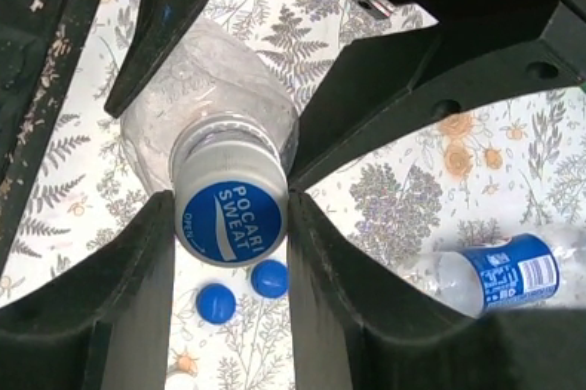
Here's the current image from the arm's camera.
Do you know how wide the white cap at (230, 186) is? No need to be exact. 1 inch
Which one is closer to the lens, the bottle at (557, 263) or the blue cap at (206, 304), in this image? the blue cap
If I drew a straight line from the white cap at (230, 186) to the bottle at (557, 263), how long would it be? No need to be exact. 17 inches
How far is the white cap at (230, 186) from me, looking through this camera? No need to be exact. 6 inches
